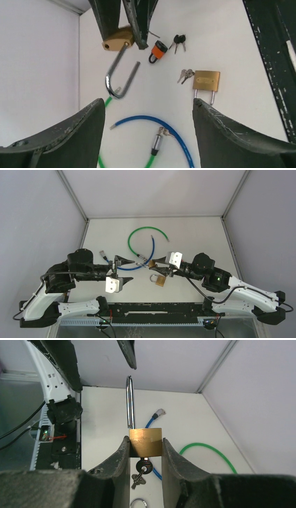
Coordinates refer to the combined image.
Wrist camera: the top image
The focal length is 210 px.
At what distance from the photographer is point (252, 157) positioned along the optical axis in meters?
0.061

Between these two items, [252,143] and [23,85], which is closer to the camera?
[252,143]

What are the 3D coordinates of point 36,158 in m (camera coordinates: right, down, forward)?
(-0.032, 0.021, 0.060)

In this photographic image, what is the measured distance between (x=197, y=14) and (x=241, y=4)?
0.123m

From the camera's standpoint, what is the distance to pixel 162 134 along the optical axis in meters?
0.599

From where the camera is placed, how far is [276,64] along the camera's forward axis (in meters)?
0.444

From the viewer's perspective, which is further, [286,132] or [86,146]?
[286,132]

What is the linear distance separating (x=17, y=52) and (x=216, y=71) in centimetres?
71.0

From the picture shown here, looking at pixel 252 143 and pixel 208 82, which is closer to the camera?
pixel 252 143

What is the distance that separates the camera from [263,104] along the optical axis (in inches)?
17.71

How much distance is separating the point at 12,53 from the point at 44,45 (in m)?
0.137

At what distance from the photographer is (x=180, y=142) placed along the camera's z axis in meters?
0.554

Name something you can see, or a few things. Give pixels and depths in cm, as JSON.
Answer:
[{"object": "table", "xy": [215, 14], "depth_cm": 55.8}]

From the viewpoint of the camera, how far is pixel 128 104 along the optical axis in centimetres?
70.7

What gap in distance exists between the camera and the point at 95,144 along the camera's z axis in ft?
0.403

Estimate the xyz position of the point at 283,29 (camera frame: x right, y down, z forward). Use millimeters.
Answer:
(298, -121, 446)

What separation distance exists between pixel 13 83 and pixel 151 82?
19.25 inches

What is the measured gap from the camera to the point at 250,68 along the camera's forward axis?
479mm
